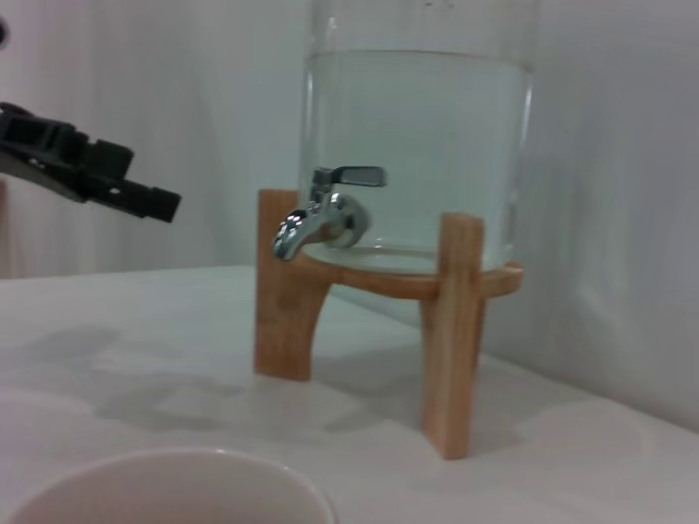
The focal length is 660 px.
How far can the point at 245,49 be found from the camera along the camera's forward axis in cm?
83.1

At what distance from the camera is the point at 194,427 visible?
0.432 metres

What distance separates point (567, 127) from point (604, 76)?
1.79 inches

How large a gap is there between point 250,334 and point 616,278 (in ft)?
1.078

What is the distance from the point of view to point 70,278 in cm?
78.6

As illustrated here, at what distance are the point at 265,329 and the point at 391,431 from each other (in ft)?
0.438

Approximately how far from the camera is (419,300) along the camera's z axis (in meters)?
0.404

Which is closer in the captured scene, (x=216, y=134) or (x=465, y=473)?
(x=465, y=473)

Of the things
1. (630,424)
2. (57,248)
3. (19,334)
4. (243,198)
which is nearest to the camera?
(630,424)

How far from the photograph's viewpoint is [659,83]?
467 millimetres

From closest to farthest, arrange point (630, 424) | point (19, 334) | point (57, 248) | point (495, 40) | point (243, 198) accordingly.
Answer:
1. point (495, 40)
2. point (630, 424)
3. point (19, 334)
4. point (243, 198)
5. point (57, 248)

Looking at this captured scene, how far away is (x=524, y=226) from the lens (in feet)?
1.852

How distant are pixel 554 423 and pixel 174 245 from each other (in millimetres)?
697

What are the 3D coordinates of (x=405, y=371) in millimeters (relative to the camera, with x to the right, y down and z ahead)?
(41, 91, 566)

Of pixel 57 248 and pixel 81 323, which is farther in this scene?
pixel 57 248

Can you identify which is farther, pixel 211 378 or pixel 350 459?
pixel 211 378

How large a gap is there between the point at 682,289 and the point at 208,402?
1.131 feet

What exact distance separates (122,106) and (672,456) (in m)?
0.948

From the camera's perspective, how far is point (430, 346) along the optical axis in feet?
1.363

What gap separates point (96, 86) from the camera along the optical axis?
44.84 inches

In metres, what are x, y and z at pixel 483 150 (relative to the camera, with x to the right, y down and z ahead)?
(0.074, -0.068, 0.390)

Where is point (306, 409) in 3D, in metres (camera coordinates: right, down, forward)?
(-0.036, 0.103, 0.471)

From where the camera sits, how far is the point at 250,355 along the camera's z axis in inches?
22.56
